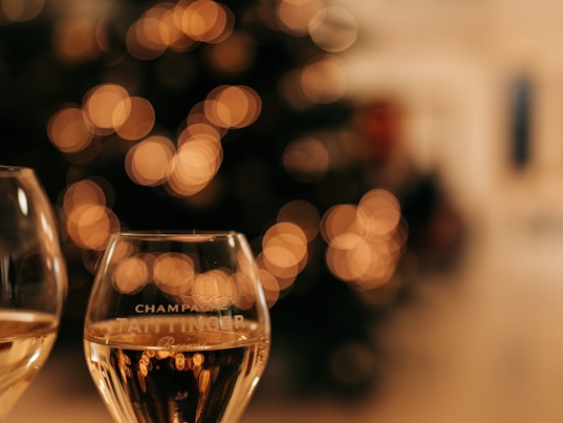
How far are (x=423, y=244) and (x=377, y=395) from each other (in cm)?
86

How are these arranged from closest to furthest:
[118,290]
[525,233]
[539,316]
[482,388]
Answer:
[118,290]
[482,388]
[539,316]
[525,233]

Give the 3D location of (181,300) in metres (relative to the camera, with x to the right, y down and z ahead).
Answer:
(-0.05, 0.05, 0.46)

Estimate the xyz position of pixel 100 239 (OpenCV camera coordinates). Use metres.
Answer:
(-0.62, 0.10, 3.01)

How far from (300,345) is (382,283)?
0.38 m

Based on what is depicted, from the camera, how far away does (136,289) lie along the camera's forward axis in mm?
444

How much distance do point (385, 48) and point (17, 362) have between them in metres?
13.5

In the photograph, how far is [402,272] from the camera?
11.4ft

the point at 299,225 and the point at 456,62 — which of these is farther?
the point at 456,62

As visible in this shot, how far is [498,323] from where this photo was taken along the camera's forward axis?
552 cm

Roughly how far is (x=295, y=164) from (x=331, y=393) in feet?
2.99

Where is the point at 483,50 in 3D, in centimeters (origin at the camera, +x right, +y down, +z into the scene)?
(321, -254, 1399)

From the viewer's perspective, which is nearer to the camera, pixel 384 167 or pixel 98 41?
pixel 98 41

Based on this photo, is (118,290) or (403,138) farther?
(403,138)

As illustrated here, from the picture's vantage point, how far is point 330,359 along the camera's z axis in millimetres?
3209

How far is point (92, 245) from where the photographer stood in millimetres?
3038

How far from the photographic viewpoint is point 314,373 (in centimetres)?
326

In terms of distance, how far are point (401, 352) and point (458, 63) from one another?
10.6m

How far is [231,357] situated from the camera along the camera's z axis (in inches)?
18.3

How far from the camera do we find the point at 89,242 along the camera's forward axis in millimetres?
3044

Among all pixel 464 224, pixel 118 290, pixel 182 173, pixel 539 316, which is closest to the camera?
pixel 118 290

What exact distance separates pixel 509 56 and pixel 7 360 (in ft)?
42.6

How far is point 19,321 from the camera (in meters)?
0.46
